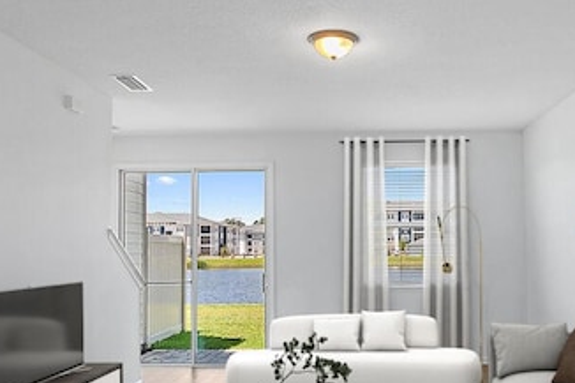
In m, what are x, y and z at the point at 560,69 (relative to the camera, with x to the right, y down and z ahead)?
(2.11, -0.95, 4.73)

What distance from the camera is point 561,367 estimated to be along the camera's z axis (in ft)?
13.5

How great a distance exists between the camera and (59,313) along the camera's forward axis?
171 inches

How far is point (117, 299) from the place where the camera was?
18.9ft

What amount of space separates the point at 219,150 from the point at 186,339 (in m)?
2.25

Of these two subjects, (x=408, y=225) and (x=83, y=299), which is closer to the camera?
(x=83, y=299)

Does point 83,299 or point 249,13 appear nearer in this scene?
point 249,13

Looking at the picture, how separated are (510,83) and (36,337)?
4018mm

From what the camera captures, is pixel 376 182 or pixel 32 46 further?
pixel 376 182

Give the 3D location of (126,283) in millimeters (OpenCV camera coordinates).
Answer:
(-1453, 850, 5972)

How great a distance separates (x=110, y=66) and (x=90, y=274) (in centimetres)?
166

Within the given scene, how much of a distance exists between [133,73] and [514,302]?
4755 millimetres

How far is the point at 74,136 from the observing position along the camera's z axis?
5.25 m

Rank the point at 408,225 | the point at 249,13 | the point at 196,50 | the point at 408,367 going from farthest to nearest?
the point at 408,225 → the point at 408,367 → the point at 196,50 → the point at 249,13

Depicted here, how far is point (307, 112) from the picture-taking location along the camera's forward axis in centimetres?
643

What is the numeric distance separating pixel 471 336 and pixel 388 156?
2.30m

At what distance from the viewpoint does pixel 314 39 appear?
13.4 ft

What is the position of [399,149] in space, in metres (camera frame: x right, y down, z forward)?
(1.32, -0.49, 7.33)

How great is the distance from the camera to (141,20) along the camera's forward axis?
4.00 meters

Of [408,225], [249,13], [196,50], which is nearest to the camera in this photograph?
[249,13]

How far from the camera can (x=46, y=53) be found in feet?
15.6

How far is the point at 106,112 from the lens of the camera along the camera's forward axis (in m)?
5.89

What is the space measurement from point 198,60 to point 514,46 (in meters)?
2.26
